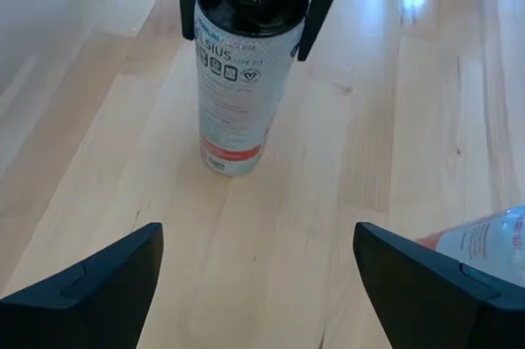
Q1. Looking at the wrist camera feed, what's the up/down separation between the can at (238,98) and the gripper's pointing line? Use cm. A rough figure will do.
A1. up 4 cm

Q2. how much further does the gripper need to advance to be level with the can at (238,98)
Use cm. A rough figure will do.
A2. 9 cm

